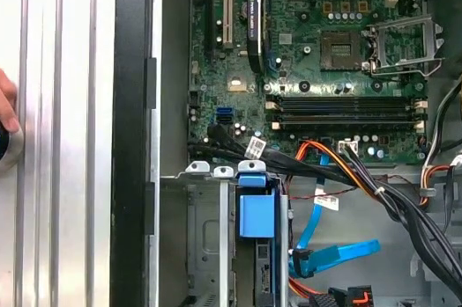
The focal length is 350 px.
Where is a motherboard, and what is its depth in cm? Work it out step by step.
Pixel: (309, 48)
Endpoints: (190, 59), (428, 63)
Apparent span = sqrt((428 - 190)^2 + (63 - 59)^2) = 238 px
Actual span: about 24.1 cm
Depth = focal length * actual span / apparent span = 350 * 24.1 / 238 = 35.4 cm
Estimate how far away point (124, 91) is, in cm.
20.6
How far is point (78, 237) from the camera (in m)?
0.381
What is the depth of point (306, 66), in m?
0.364
